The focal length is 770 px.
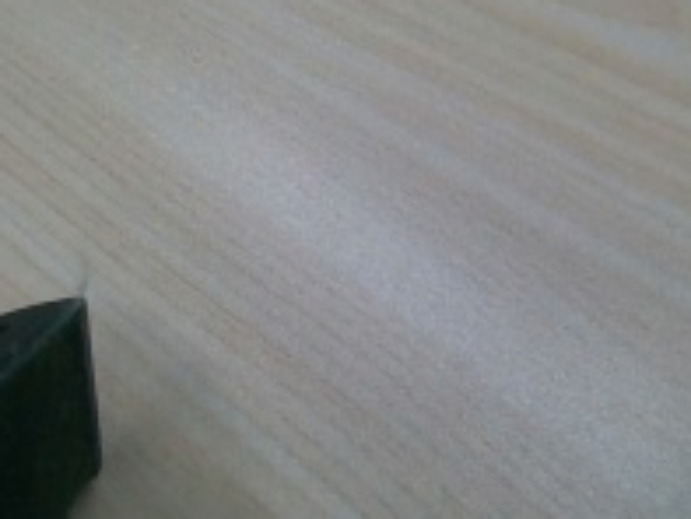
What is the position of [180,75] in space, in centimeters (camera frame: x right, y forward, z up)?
(-2.7, 12.8, 3.0)

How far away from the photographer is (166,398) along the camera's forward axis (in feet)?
0.336

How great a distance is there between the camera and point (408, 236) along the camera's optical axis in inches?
4.41

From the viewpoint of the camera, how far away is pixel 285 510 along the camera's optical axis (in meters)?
0.095

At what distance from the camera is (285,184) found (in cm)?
11.7

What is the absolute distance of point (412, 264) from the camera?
110 millimetres

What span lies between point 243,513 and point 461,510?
2.7 cm

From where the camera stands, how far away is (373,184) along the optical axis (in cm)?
11.7

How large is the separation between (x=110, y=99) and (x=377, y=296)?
0.056m

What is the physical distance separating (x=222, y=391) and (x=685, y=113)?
3.31 inches

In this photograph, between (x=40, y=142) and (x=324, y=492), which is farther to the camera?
(x=40, y=142)

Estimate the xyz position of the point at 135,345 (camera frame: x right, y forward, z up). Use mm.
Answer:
(-29, 106, -12)

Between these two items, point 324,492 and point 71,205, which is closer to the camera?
point 324,492

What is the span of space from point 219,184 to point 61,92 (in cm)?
3.3

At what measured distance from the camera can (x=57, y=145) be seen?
123 millimetres

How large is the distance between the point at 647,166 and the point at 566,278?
0.024 m

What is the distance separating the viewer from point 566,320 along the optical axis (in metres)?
0.105

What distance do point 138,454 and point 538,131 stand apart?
7.6 centimetres

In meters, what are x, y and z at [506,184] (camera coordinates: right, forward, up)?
(0.025, 0.115, 0.011)

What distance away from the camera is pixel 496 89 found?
12.4cm

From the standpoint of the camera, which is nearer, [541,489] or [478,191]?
[541,489]
